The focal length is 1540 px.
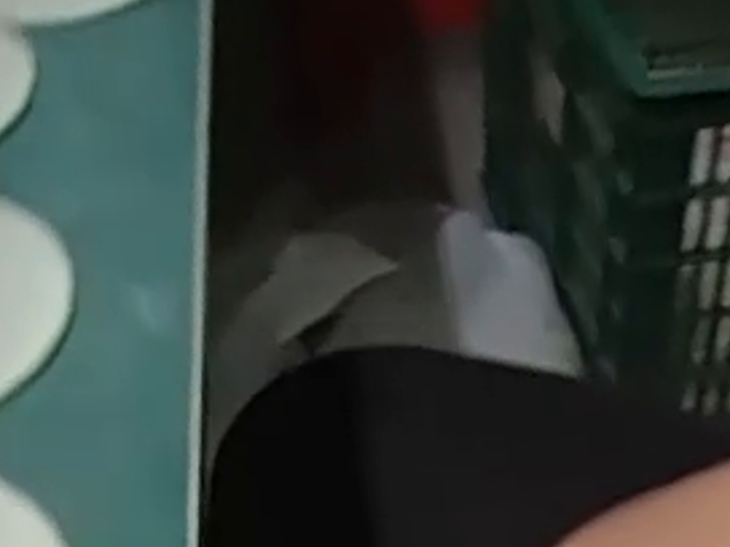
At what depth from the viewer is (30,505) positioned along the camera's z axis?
13.17 inches

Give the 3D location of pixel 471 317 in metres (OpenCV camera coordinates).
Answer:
(0.087, 0.037, 1.278)

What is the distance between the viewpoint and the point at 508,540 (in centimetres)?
59.6

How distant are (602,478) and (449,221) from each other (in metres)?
0.720

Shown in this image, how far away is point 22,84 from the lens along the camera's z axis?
0.447 meters

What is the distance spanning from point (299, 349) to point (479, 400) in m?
0.528

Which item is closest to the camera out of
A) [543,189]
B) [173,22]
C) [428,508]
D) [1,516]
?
[1,516]

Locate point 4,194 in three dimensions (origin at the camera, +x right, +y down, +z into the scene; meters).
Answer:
(-0.098, -0.021, 0.413)

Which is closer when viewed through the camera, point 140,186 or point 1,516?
point 1,516

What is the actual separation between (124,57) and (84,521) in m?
0.171

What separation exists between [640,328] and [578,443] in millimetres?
654

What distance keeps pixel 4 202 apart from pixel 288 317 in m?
0.702

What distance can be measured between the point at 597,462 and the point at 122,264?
259 millimetres

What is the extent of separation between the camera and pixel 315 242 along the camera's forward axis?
3.584 feet

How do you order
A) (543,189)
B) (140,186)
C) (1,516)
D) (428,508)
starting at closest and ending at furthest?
(1,516) < (140,186) < (428,508) < (543,189)

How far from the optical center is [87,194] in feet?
1.360

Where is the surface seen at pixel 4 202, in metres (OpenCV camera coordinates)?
(-0.096, -0.019, 0.405)

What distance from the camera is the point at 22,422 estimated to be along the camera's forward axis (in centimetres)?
35.6

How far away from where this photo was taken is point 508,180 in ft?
4.590

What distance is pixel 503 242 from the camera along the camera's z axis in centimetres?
130.6

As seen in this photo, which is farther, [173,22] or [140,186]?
[173,22]

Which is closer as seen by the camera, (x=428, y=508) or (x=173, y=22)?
(x=173, y=22)

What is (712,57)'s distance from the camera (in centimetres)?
150.3
